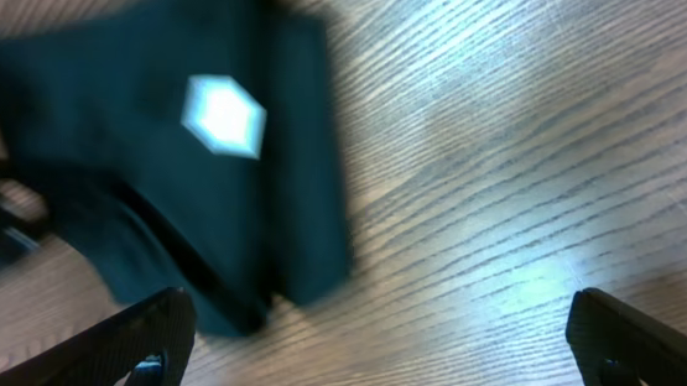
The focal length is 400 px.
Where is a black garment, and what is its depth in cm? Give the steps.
Position in the image: (220, 225)
Edges: (133, 7), (257, 327)
Size in the image = sqrt((257 - 133)^2 + (327 - 7)^2) = 343 px
Real size: about 24.2 cm
Distance = focal length * real size / size in the image = 400 * 24.2 / 343 = 28.2 cm
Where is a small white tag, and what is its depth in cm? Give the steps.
Position in the image: (224, 118)
Edges: (218, 154), (229, 77)
Size in the image = sqrt((229 - 218)^2 + (154 - 77)^2) = 78 px
Real size: about 5.2 cm
Distance = focal length * real size / size in the image = 400 * 5.2 / 78 = 26.7 cm
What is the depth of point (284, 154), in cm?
25.8
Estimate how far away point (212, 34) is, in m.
0.246
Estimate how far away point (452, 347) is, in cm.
26.0
